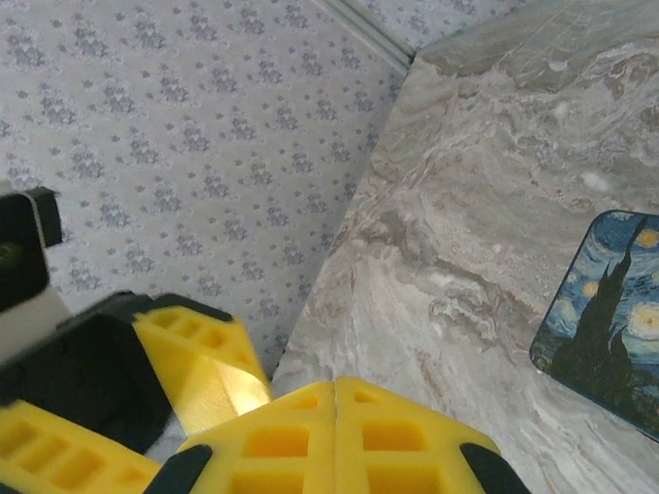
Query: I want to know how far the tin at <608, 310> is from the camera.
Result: About 26.4 cm
